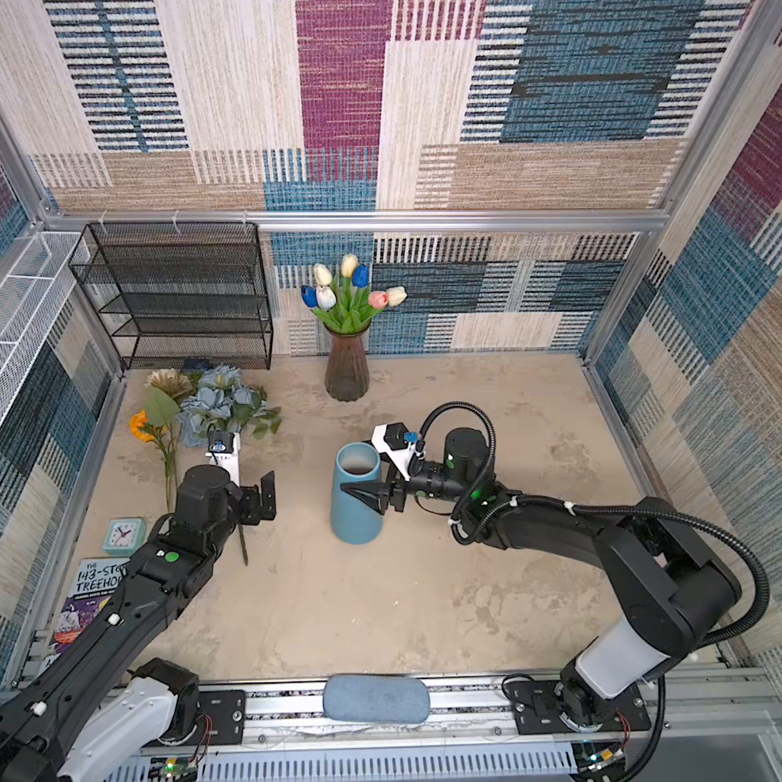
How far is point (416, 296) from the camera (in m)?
1.156
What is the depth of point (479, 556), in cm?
91.4
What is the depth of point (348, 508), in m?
0.808
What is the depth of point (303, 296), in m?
0.956
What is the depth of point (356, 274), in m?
0.952
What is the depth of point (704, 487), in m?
0.909
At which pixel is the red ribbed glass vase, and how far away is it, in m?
(348, 360), 1.060 m
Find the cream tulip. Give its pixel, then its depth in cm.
(322, 275), 97.0 cm
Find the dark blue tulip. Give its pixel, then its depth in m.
(360, 275), 0.949 m
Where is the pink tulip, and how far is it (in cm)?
(378, 300), 92.4 cm
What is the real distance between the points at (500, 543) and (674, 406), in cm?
57.8
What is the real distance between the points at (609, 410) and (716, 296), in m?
0.392
